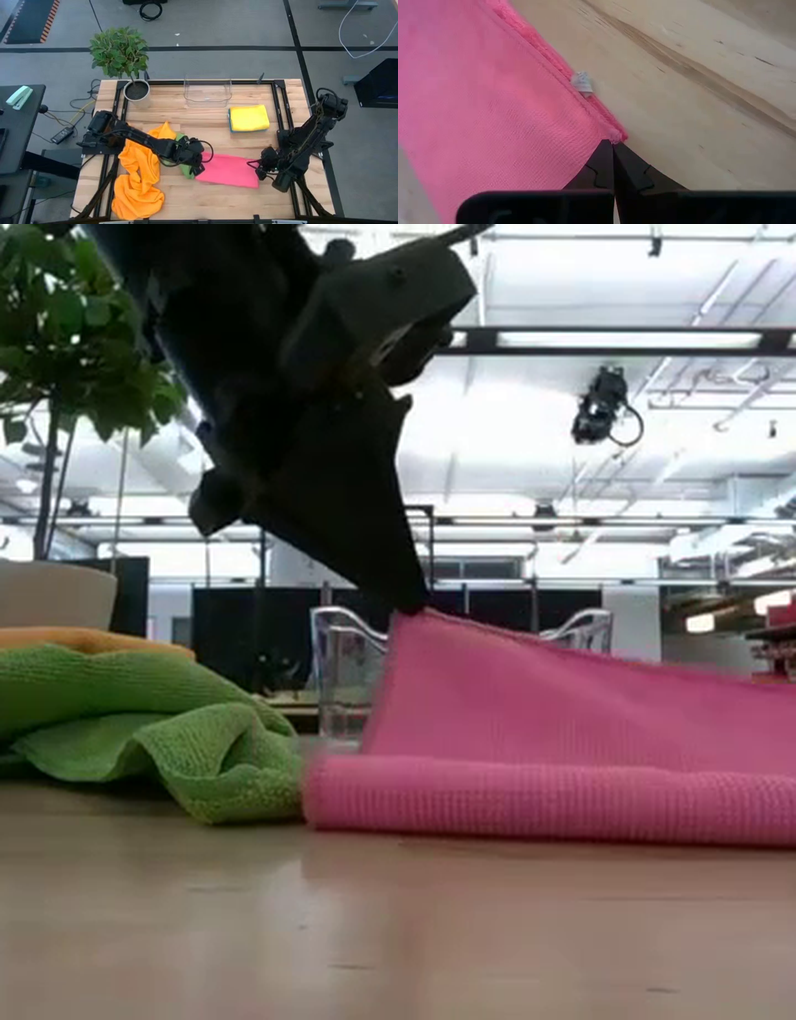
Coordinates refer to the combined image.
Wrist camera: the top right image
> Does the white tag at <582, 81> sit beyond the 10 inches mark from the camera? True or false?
false
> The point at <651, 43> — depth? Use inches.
Close to 5.8 inches.
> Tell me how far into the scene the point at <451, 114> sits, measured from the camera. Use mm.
It's 165 millimetres away.
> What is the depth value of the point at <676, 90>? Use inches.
Its depth is about 5.5 inches.
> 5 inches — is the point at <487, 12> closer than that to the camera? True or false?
false
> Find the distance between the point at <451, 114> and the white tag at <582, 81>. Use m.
roughly 0.113 metres
